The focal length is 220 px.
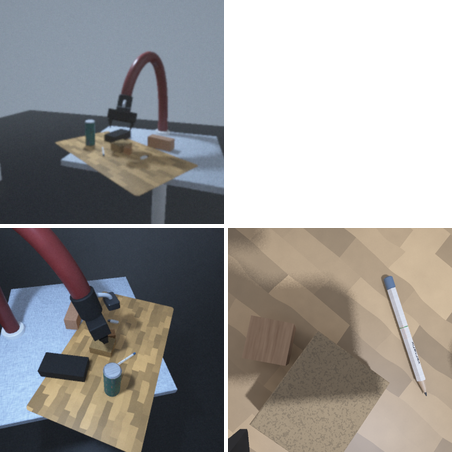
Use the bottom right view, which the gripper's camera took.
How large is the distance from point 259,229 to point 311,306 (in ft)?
0.283

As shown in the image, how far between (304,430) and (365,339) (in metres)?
0.097

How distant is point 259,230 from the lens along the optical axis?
198mm

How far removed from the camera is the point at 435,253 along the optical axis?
0.225m

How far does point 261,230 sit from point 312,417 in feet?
0.567

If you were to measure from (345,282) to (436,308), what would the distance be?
95 millimetres

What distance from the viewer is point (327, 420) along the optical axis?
6.41 inches

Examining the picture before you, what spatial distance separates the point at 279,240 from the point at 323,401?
0.152 meters

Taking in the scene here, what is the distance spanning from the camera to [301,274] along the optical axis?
0.202 metres

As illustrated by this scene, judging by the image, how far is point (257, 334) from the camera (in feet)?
0.527

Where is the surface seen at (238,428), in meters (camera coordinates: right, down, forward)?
(-0.089, 0.078, 0.185)

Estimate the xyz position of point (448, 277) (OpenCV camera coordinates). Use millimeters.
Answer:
(109, -63, 225)

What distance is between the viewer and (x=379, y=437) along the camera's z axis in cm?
20.5

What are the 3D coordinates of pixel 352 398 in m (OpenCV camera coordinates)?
(0.010, 0.045, 0.167)

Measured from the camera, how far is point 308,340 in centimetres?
19.9

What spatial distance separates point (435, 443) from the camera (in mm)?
213

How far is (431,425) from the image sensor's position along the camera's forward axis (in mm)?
213
